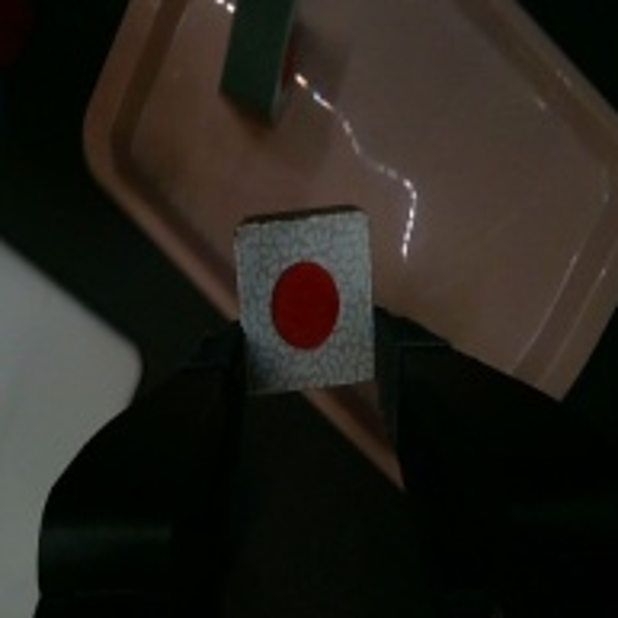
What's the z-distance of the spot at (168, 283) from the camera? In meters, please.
about 0.209 m
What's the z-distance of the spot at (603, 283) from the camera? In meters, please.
about 0.194 m
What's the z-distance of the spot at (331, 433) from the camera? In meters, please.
about 0.213 m
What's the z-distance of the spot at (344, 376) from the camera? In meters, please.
about 0.137 m
